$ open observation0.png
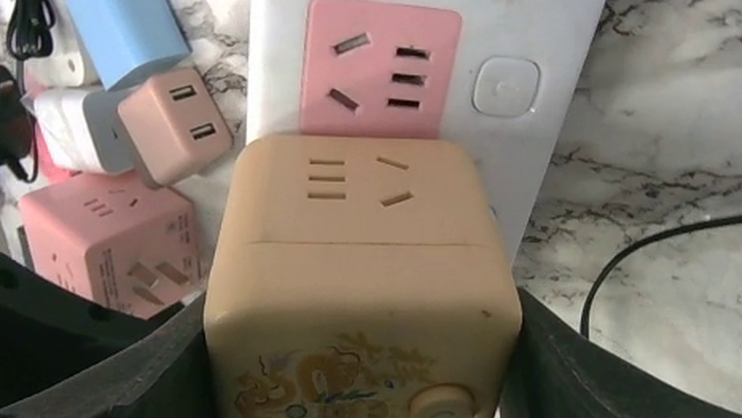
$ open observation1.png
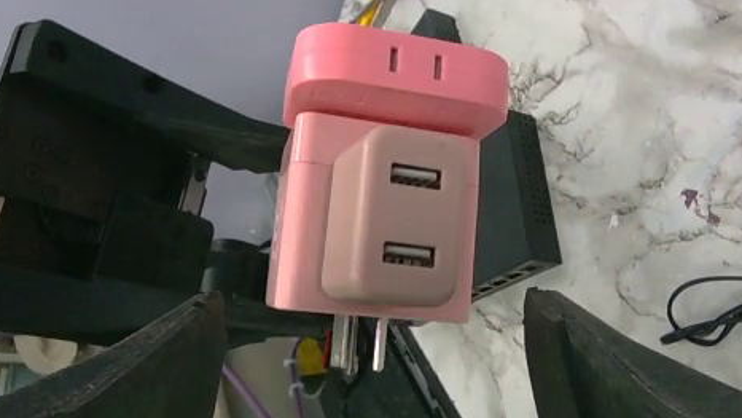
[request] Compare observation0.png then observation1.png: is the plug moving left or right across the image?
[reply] Right.
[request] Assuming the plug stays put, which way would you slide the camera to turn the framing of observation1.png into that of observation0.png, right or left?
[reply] Right.
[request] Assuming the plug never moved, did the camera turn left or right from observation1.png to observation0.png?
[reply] Right.
